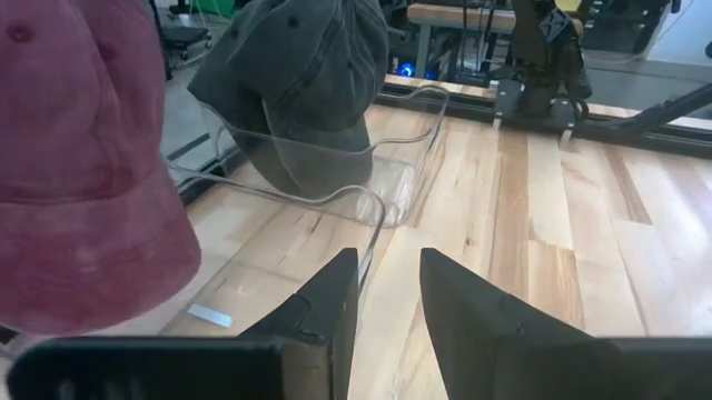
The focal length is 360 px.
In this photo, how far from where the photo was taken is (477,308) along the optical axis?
6.8cm

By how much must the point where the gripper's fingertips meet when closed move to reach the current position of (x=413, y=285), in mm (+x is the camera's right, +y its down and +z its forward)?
(38, 53, 207)

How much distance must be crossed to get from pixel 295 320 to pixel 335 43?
29.9 centimetres

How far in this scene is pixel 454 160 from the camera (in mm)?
503

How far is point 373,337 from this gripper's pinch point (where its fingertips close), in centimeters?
18.5

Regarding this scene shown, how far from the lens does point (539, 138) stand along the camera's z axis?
1.863 ft

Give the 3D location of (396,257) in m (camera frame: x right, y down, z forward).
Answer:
(0.037, 0.051, 0.345)

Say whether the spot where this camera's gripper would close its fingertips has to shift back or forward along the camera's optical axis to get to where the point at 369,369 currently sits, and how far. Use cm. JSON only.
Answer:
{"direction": "forward", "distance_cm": 14.4}

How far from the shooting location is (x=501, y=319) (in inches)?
2.52

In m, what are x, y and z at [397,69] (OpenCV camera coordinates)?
(0.272, -0.927, 2.485)

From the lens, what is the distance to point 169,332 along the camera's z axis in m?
0.27

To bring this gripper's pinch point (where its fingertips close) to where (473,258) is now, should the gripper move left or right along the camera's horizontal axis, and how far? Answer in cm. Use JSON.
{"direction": "right", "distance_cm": 10.1}

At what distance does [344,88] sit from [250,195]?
170 millimetres

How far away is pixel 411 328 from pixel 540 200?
0.822ft

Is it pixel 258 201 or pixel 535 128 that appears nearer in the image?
pixel 258 201

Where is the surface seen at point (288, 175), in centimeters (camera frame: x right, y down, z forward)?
(-7.4, -3.0, 38.4)

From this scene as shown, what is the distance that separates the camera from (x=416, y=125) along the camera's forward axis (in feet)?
1.96

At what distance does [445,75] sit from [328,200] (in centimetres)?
251.4

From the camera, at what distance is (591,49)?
12.179 feet

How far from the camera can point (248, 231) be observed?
0.37 meters

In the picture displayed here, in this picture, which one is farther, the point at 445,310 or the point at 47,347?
the point at 445,310

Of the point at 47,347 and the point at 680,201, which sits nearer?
the point at 47,347

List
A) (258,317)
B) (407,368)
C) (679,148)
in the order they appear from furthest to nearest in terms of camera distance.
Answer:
1. (679,148)
2. (258,317)
3. (407,368)

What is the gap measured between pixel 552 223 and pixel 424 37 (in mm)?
1623

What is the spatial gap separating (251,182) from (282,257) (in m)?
0.14

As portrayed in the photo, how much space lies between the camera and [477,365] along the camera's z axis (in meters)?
0.07

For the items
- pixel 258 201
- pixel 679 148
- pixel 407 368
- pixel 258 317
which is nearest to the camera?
pixel 407 368
